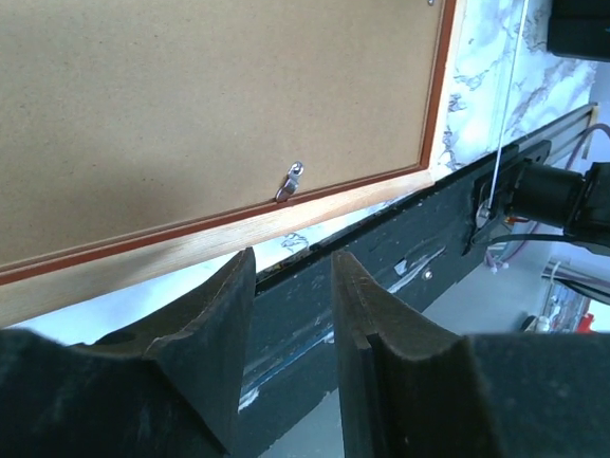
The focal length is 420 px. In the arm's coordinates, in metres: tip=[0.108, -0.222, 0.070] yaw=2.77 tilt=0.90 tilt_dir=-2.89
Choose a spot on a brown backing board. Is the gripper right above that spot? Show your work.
Brown backing board: pixel (74, 212)
Spot straight below the gripper: (227, 226)
Offset right in the picture ≈ -0.054 m
Offset up in the picture ≈ 0.021 m
Picture right, in the arm's axes = (cos(yaw), sin(yaw)) = (cos(2.77), sin(2.77)) = (-0.932, 0.363)
Picture up, in the arm's axes = (-sin(yaw), cos(yaw)) = (-0.363, -0.932)
Move = offset right × picture right + offset up × picture up = -0.054 × (-0.932, 0.363) + 0.021 × (-0.363, -0.932) = (0.043, -0.039) m
Goal = tip + move = (0.108, -0.222) + (0.043, -0.039) = (0.151, -0.261) m
Length of the move = √(0.043² + (-0.039)²) = 0.058 m
Lined up (within 0.02 m)? 0.058 ≥ 0.02, so no
